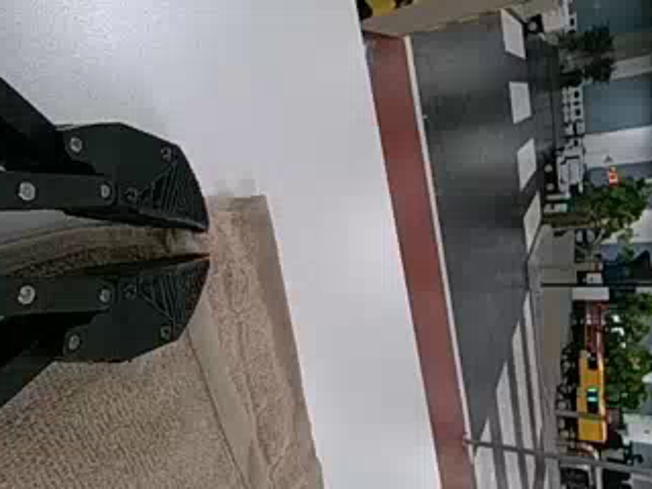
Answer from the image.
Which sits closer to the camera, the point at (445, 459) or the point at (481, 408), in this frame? Should be the point at (445, 459).
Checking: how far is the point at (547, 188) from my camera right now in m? It's 8.69 m away.
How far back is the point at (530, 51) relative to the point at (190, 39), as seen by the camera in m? 7.53 m, approximately.
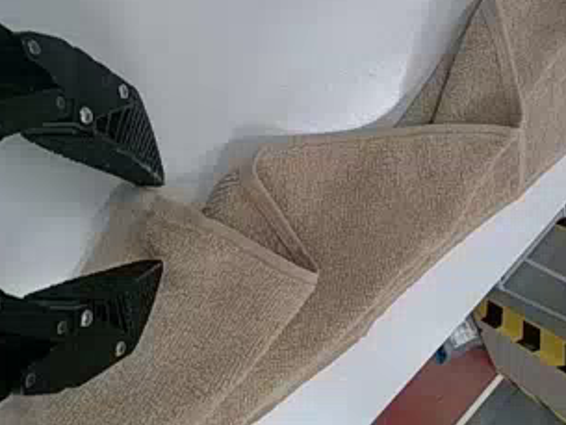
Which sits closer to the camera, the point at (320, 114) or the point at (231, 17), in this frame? Should be the point at (231, 17).
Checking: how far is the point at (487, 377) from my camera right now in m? It's 2.42 m away.
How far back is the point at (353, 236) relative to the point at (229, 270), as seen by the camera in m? 0.04 m, approximately.
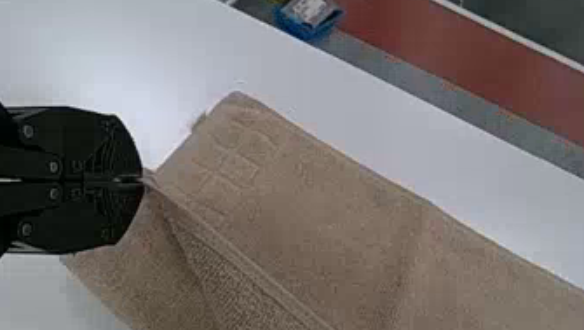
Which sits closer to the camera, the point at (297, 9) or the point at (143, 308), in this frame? Should be the point at (143, 308).
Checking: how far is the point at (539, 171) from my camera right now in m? It's 0.44 m away.
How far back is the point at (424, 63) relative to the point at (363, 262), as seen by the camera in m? 1.79 m, approximately.
